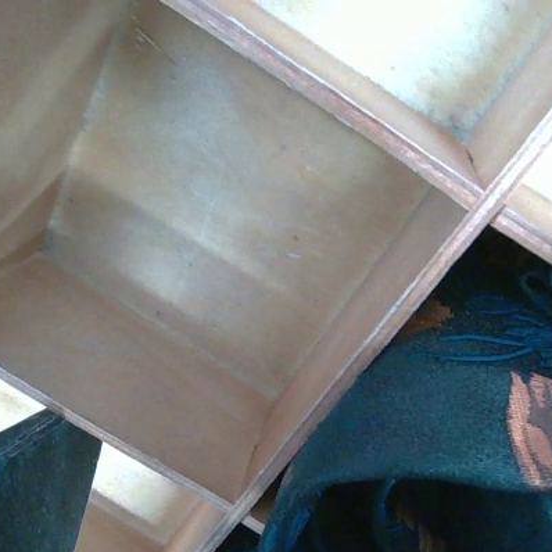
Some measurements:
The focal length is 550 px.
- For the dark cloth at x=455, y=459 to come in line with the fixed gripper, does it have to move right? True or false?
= false
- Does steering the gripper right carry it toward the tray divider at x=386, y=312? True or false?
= true
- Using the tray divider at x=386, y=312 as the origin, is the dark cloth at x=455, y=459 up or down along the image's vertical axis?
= down
